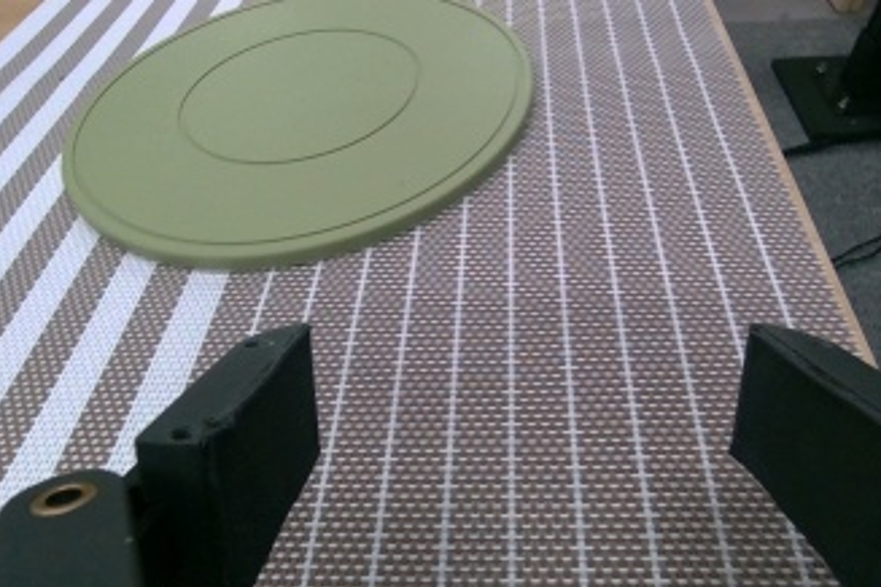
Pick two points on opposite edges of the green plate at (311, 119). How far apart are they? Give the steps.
True size ≈ 15.3 cm
Edge pixels: (65, 158), (528, 104)
Size in pixels = √((528 - 65)² + (158 - 104)²) = 466 px
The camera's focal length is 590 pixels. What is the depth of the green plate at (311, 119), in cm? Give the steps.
Depth = focal length × true size / size in pixels = 590 × 15.3 / 466 = 19.4 cm
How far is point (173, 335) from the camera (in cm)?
14.8
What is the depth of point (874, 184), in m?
1.128
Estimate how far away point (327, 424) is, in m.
0.129
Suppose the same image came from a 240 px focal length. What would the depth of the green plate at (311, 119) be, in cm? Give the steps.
Depth = focal length × true size / size in pixels = 240 × 15.3 / 466 = 7.9 cm
